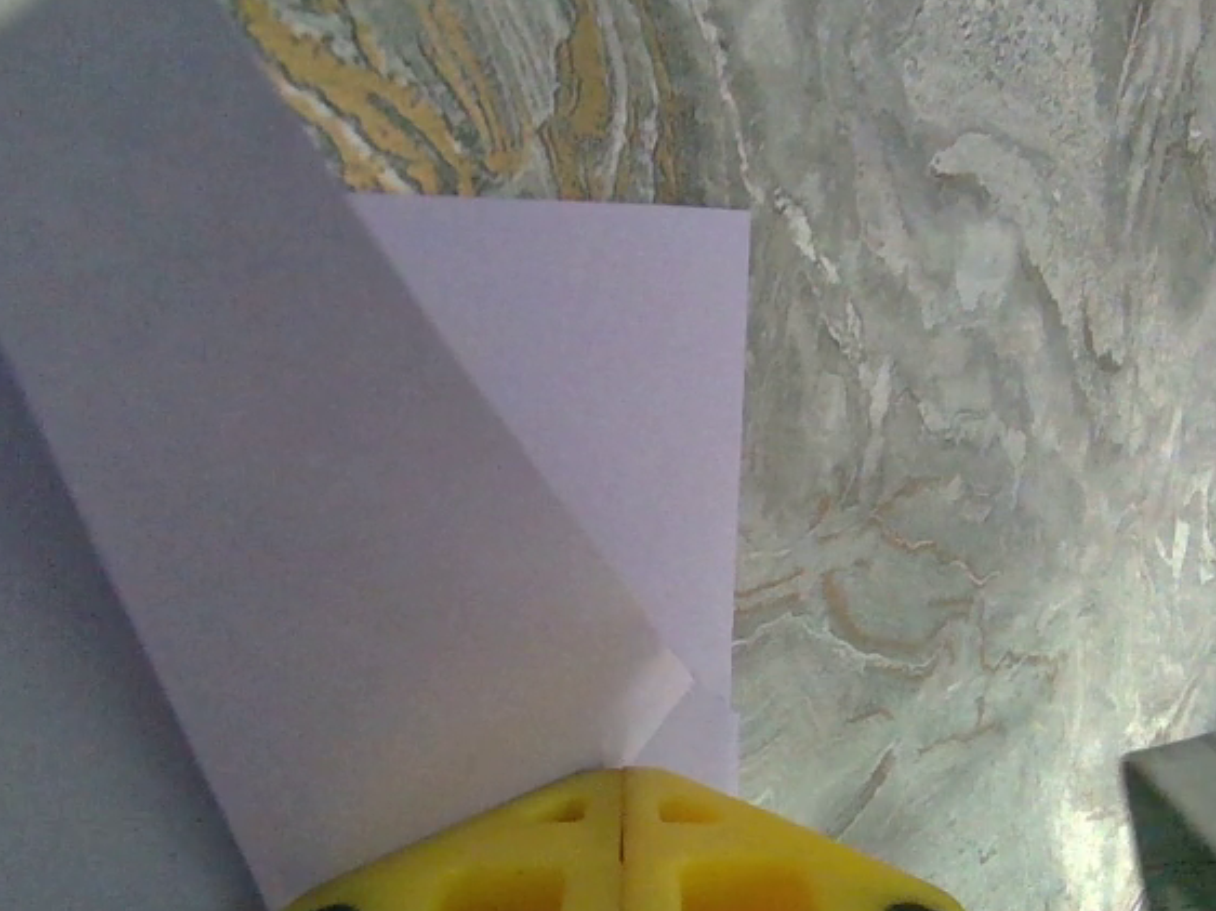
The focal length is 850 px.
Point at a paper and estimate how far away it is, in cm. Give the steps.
Position in the image: (392, 639)
Edge pixels: (85, 520), (611, 274)
Size in pixels = √((611 - 85)² + (520 - 274)²) = 581 px
Physical size ≈ 4.7 cm
Depth = focal length × physical size / size in pixels = 850 × 4.7 / 581 = 6.9 cm
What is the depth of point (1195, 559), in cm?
34.0
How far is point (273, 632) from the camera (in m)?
0.062
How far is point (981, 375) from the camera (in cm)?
14.6
